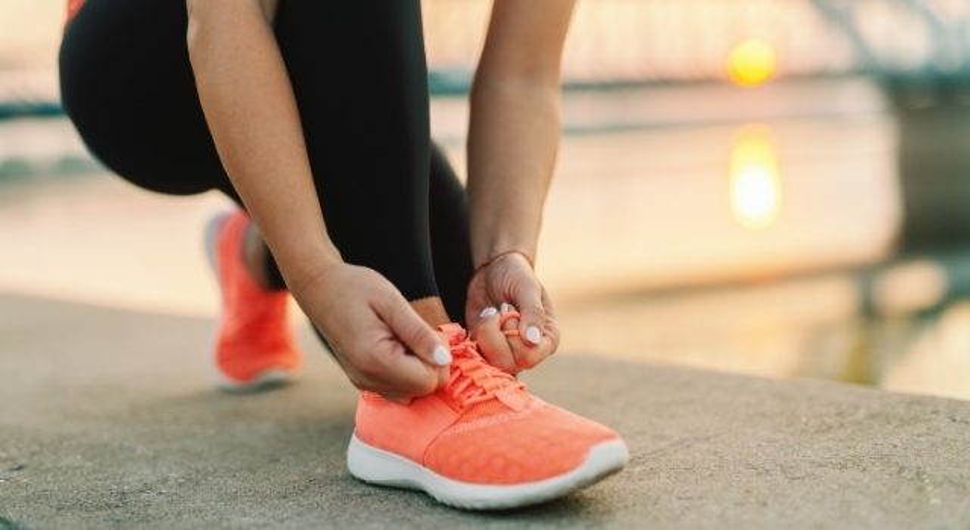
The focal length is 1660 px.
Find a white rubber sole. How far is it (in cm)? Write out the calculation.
Location: (481, 495)
Opposite edges: (350, 471), (620, 468)
Span in the image = √((620 - 350)² + (471 - 468)²) = 270 px
Actual span ≈ 22.1 cm
Depth = focal length × actual span / span in the image = 1660 × 22.1 / 270 = 135.9 cm
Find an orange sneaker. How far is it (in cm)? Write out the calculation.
Location: (481, 441)
Opposite edges: (353, 432), (626, 453)
Span in the image = √((626 - 353)² + (453 - 432)²) = 274 px
Actual span ≈ 22.7 cm
Depth = focal length × actual span / span in the image = 1660 × 22.7 / 274 = 137.5 cm
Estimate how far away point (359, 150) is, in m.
1.446
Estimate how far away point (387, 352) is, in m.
1.348
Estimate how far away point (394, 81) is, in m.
1.445
